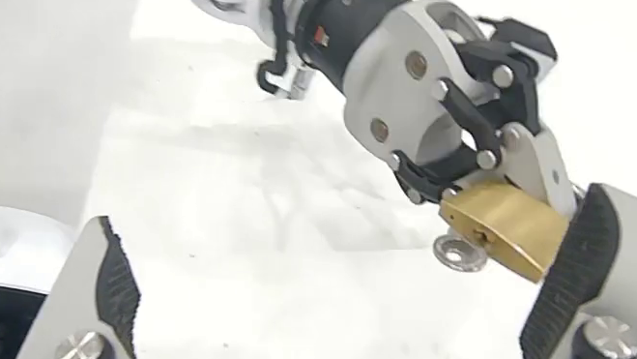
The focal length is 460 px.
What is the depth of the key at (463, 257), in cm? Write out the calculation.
Real size ~ 2.2 cm
Opposite edges: (435, 241), (482, 268)
Size in the image = sqrt((482 - 435)**2 + (268 - 241)**2) = 54 px
Distance = focal length * real size / size in the image = 460 * 2.2 / 54 = 18.7 cm
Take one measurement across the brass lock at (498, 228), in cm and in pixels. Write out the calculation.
Real size ~ 2.9 cm
Opposite edges: (485, 252), (521, 189)
Size in the image = sqrt((521 - 485)**2 + (252 - 189)**2) = 73 px
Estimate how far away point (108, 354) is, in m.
0.08
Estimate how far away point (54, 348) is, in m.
0.08
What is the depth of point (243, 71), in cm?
44.1
